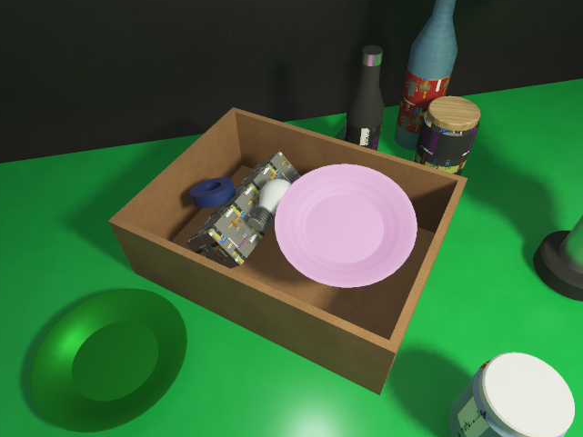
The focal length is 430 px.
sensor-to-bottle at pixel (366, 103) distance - 67.6 centimeters.
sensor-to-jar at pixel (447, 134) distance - 68.9 centimeters.
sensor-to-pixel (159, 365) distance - 54.6 centimeters.
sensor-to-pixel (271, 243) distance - 68.7 centimeters.
